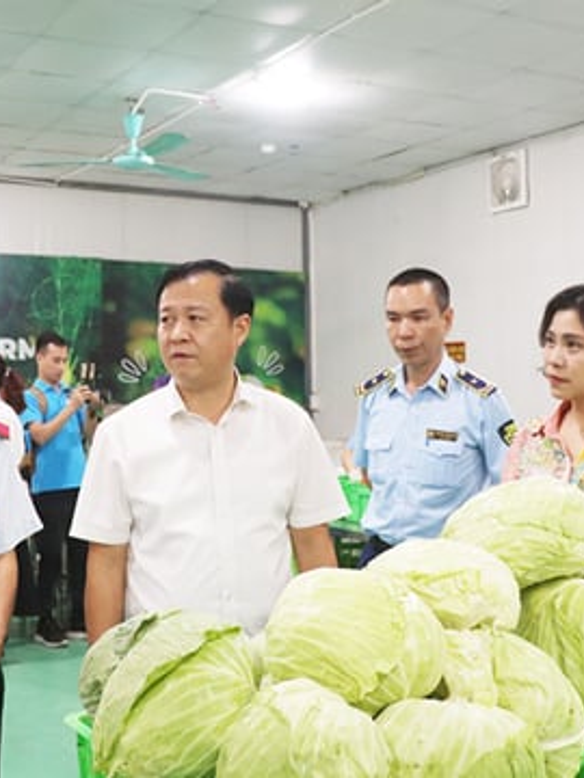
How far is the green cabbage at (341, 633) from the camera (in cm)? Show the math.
Opposite edges: (260, 645), (444, 645)
Actual size ≈ 21.4 cm
Size in the image = 444 - 260 = 184 px
Focal length ≈ 1000 px
Distance from the camera = focal length × actual size / size in the image = 1000 × 21.4 / 184 = 116.3 cm
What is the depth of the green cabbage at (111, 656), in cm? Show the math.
Opposite edges: (158, 612), (87, 715)
Actual size ≈ 16.7 cm
Size in the image = √((158 - 87)² + (715 - 612)²) = 125 px
Distance from the camera = focal length × actual size / size in the image = 1000 × 16.7 / 125 = 133.6 cm
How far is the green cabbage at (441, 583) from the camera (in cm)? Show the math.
Opposite edges: (402, 543), (516, 628)
Actual size ≈ 18.5 cm
Size in the image = √((516 - 402)² + (628 - 543)²) = 142 px
Distance from the camera = focal length × actual size / size in the image = 1000 × 18.5 / 142 = 130.3 cm
